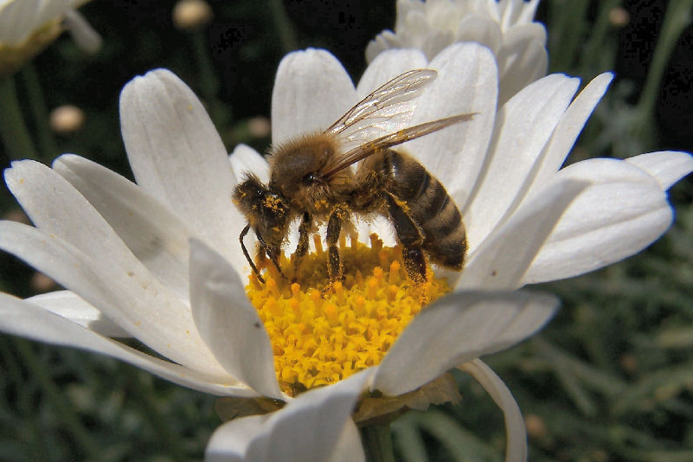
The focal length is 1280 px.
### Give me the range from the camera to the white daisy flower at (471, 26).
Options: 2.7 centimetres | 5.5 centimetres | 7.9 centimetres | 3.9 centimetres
7.9 centimetres

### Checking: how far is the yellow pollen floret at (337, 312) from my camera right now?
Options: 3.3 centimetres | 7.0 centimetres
7.0 centimetres

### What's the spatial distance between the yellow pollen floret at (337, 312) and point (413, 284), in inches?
0.2 inches

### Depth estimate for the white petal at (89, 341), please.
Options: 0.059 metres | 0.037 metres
0.059 metres

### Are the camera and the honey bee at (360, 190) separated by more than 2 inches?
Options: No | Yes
Yes

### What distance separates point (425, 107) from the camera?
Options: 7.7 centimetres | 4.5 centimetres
7.7 centimetres

